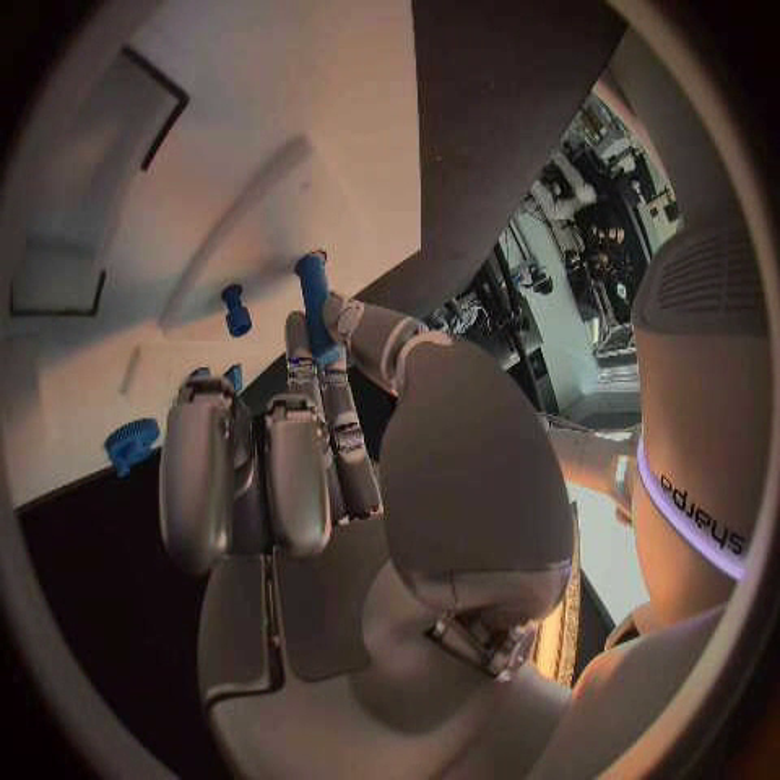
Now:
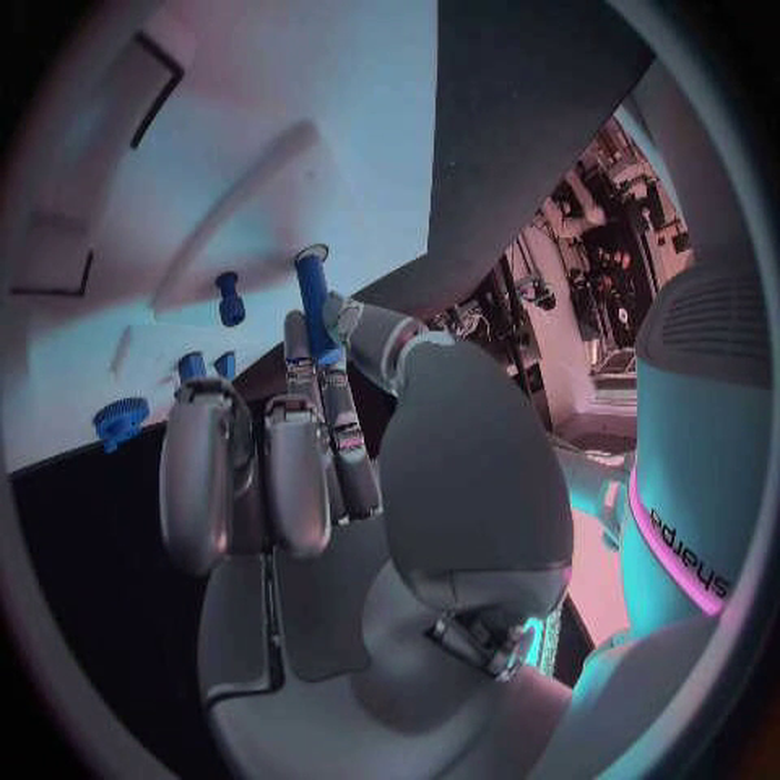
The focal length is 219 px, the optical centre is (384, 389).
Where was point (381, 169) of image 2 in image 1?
[372, 173]
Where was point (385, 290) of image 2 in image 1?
[385, 289]
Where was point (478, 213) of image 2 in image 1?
[468, 205]
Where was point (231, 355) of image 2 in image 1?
[238, 366]
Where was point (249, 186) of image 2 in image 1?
[250, 200]
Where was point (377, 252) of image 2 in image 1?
[374, 253]
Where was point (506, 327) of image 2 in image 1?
[505, 315]
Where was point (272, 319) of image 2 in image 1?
[276, 328]
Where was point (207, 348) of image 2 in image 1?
[215, 362]
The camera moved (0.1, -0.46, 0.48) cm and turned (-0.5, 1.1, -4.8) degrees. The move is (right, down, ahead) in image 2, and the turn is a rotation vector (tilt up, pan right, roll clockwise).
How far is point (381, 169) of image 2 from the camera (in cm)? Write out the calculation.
Same point in image 1: (372, 173)
Lens distortion: small
Without the rotation = (372, 173) rotated by (0.5, -1.1, 4.8) degrees = (386, 169)
Parallax in x = 386 - 381 = 5 px, too small to triangulate
Depth: about 8.8 cm
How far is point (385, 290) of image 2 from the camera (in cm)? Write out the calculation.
Same point in image 1: (385, 289)
Lens distortion: too large to triangulate
Depth: about 26.4 cm
